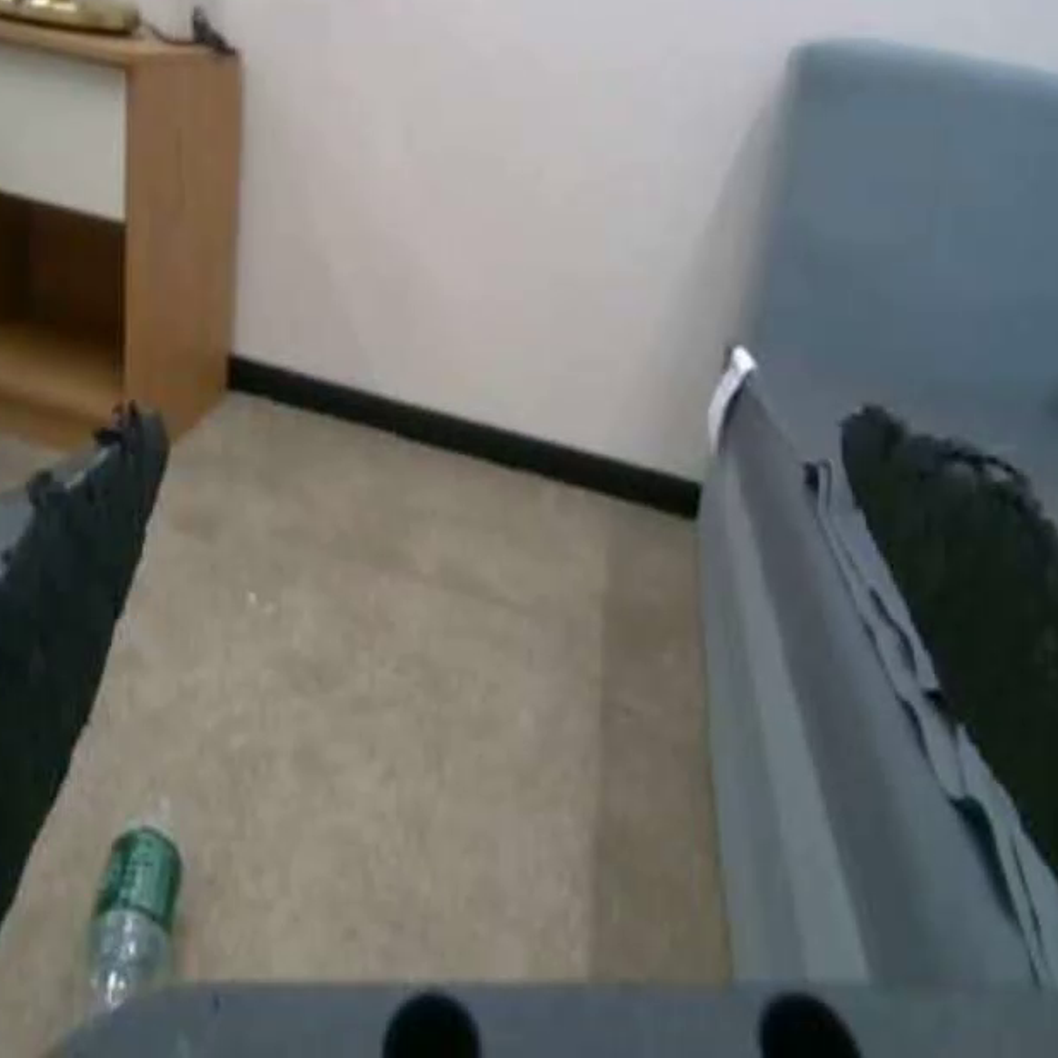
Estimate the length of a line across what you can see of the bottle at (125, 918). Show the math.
Physical span ≈ 5.7 cm
Edges: (92, 915), (174, 923)
Span in pixels = √((174 − 92)² + (923 − 915)²) = 82 px
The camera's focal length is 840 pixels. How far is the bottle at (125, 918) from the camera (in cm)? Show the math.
Distance = focal length × physical span / span in pixels = 840 × 5.7 / 82 = 58.4 cm
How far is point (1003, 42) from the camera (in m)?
1.119
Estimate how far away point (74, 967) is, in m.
0.620
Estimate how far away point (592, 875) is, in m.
0.767
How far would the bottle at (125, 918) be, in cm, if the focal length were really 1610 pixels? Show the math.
Distance = focal length × physical span / span in pixels = 1610 × 5.7 / 82 = 111.9 cm
